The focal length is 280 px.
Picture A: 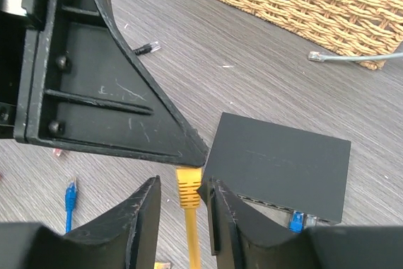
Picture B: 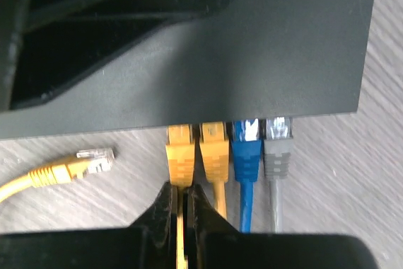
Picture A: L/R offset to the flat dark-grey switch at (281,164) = Right by 10.9 cm.
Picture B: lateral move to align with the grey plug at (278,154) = Right by 4.4 cm.
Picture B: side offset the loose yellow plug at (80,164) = Left by 5.4 cm.
